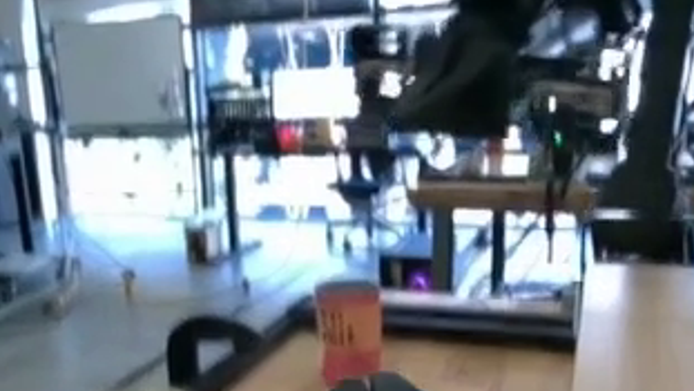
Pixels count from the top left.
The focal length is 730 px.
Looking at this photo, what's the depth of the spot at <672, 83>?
Close to 734 mm.
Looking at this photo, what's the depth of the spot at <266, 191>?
Close to 4769 mm.
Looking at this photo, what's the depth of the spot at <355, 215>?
Close to 4498 mm.
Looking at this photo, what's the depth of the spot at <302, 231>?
Close to 4895 mm.
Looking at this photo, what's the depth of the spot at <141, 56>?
Close to 4421 mm.
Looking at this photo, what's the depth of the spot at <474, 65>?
Close to 426 mm.
